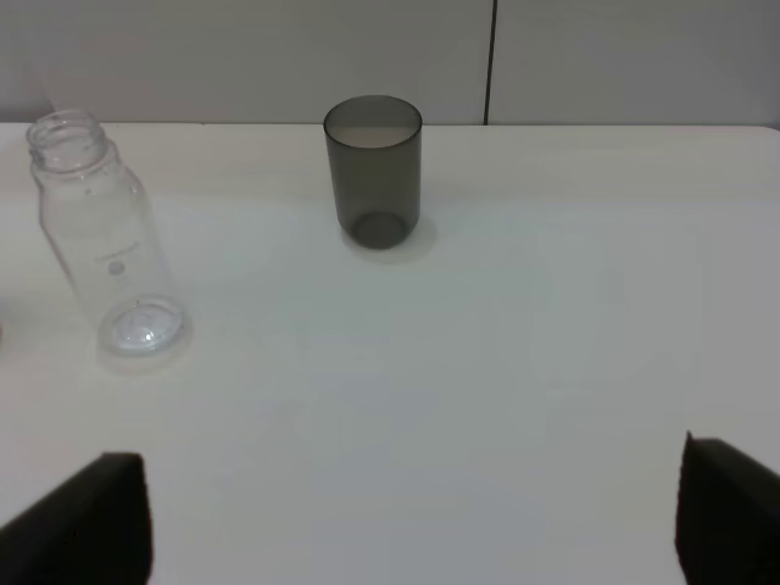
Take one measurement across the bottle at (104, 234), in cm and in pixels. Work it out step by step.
Actual size ≈ 17.3 cm
Endpoints: (49, 115), (164, 364)
Apparent size = sqrt((164 - 49)^2 + (364 - 115)^2) = 274 px
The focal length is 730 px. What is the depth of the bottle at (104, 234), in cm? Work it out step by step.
Depth = focal length * actual size / apparent size = 730 * 17.3 / 274 = 46.1 cm
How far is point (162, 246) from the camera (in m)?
0.573
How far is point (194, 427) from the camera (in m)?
0.451
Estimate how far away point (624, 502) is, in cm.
39.0
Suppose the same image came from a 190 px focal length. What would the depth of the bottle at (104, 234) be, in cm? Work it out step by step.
Depth = focal length * actual size / apparent size = 190 * 17.3 / 274 = 12.0 cm
